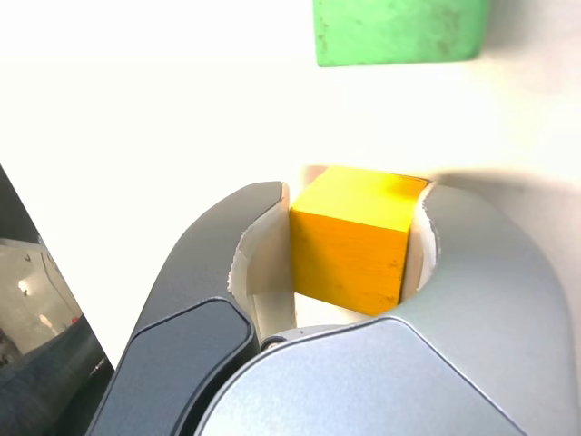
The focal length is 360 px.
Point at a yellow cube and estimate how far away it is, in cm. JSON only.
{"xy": [353, 241], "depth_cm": 10.4}
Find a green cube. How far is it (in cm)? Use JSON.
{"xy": [397, 31], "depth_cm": 8.3}
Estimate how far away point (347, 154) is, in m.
0.143
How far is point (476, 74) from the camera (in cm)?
10.8
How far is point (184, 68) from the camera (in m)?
0.160
